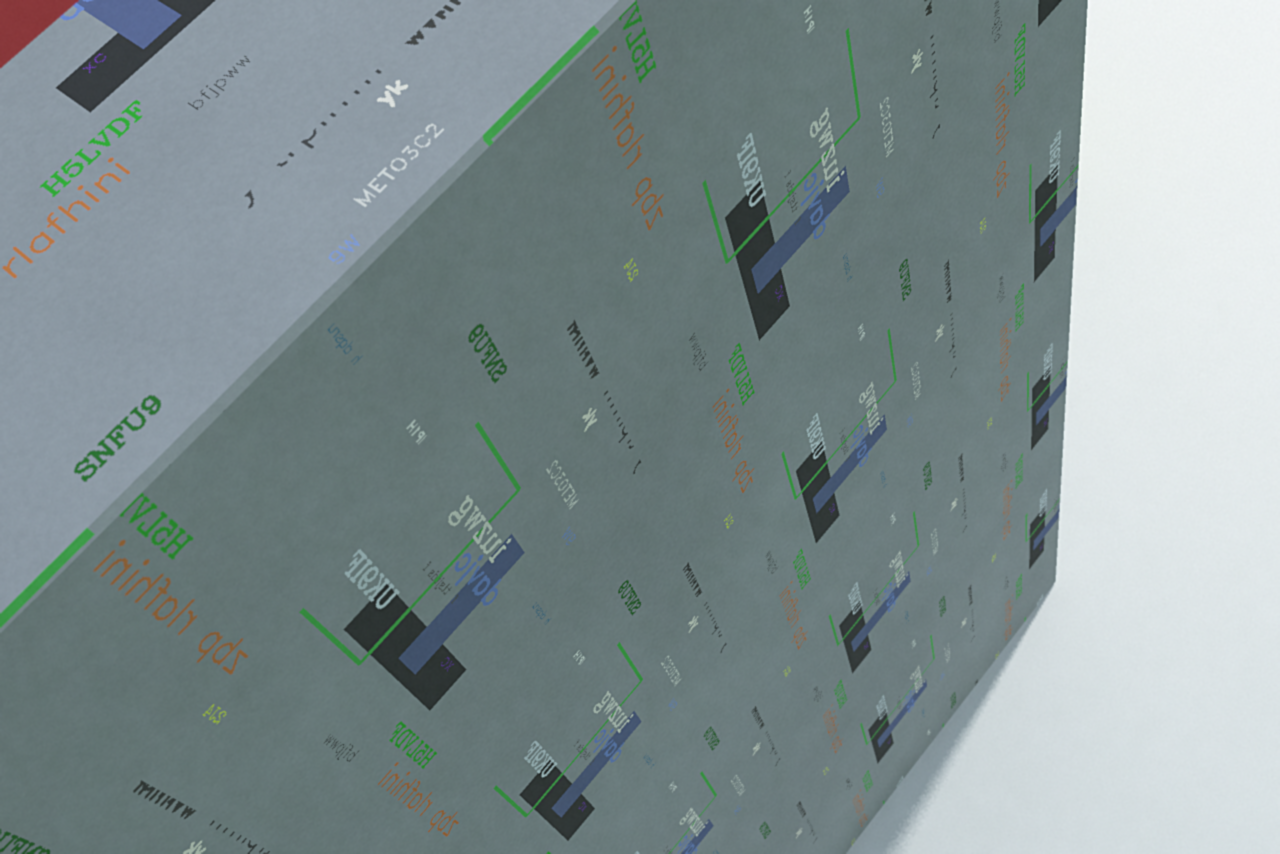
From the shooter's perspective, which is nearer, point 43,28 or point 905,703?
point 905,703

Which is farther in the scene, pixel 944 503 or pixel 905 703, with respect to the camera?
pixel 905 703

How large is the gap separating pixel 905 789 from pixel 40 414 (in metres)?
0.31

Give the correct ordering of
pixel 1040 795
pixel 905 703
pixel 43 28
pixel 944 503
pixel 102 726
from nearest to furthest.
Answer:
pixel 102 726 → pixel 944 503 → pixel 905 703 → pixel 1040 795 → pixel 43 28

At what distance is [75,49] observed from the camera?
0.15 metres

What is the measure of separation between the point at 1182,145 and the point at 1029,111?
27.8 centimetres

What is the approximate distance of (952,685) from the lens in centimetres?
38.0

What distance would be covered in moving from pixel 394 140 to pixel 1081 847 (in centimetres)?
30.6

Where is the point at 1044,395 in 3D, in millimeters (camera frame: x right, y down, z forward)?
(87, -7, 309)

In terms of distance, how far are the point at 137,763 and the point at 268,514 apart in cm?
2.9

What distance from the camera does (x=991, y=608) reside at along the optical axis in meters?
0.37

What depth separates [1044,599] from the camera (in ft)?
1.34

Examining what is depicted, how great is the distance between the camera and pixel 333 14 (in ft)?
0.48

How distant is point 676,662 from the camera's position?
232mm

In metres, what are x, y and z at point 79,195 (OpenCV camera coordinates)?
(-0.056, -0.023, 0.143)

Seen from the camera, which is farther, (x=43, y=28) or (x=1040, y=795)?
(x=43, y=28)

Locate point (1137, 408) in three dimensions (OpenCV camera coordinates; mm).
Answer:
(149, -6, 431)

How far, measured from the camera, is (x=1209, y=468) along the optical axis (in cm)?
41.7

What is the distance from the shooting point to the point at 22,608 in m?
0.12

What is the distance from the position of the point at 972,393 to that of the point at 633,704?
94mm

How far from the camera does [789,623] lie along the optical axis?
262 millimetres

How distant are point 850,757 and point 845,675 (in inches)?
1.75

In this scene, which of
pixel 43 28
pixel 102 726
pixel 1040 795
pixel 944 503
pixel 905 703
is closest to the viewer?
pixel 102 726
